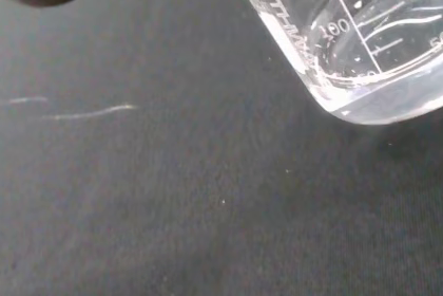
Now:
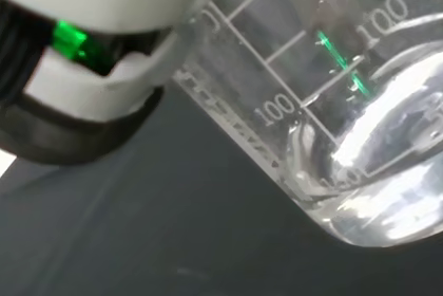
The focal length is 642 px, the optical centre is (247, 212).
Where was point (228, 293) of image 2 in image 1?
[68, 111]
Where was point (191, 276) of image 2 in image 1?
[31, 103]
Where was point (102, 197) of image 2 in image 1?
out of view
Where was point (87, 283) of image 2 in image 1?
out of view
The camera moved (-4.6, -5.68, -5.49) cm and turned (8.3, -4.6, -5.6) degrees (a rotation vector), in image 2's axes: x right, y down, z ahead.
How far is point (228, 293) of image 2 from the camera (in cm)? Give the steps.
In image 1: (68, 111)
Lens distortion: small
Without the rotation = (68, 111) rotated by (-8.3, 4.6, 5.6) degrees = (130, 192)
Disparity in y = 192 - 293 = -101 px
Pixels from centre = 192 - 212 = -20 px
Depth = (focal length · move down - pixels from centre · move ahead) / disparity = (642 · (-5.68) - (-20) · (-5.49)) / (-101) = (-3646.56 - 109.8) / (-101) = -3756.36 / (-101) = 37.2 cm
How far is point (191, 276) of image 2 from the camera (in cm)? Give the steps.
In image 1: (31, 103)
Lens distortion: small
Without the rotation = (31, 103) rotated by (-8.3, 4.6, 5.6) degrees = (97, 181)
Disparity in y = 181 - 276 = -95 px
Pixels from centre = 181 - 212 = -31 px
Depth = (focal length · move down - pixels from centre · move ahead) / disparity = (642 · (-5.68) - (-31) · (-5.49)) / (-95) = (-3646.56 - 170.19) / (-95) = -3816.75 / (-95) = 40.2 cm
